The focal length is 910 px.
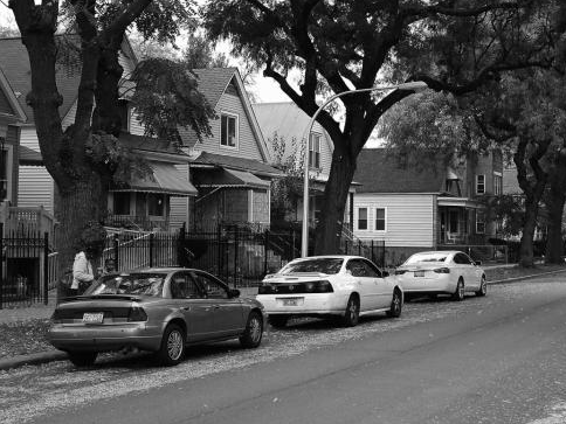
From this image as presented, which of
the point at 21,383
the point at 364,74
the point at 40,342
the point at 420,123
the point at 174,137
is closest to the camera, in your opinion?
the point at 21,383

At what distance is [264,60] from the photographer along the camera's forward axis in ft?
89.8

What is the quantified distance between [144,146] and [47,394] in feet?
72.3

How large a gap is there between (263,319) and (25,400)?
576 cm

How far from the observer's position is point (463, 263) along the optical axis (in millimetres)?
27084

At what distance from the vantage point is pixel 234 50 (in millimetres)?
27124

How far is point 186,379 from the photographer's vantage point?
11.8 meters

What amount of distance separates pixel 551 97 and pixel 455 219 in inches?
1090

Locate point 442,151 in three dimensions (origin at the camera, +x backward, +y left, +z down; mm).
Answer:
(-44238, -7837, -2986)

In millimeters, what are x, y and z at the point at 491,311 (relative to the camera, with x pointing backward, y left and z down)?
(-21826, -5066, 2415)

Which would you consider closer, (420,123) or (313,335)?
(313,335)

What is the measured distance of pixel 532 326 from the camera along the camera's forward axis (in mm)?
17927

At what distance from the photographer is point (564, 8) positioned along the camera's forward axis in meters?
20.7

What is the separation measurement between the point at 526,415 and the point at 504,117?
32.3 meters

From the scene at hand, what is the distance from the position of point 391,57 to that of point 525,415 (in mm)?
21430

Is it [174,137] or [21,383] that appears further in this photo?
[174,137]

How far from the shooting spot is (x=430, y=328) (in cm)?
1784

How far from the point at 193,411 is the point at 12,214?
18.3 meters

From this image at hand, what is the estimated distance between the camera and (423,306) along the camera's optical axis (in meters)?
24.2

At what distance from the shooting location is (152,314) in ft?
42.0

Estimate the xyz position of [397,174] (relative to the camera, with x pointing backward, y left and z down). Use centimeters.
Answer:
(-5764, -727, -238)

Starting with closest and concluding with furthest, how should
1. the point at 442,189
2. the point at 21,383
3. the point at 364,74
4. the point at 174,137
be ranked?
the point at 21,383
the point at 174,137
the point at 364,74
the point at 442,189
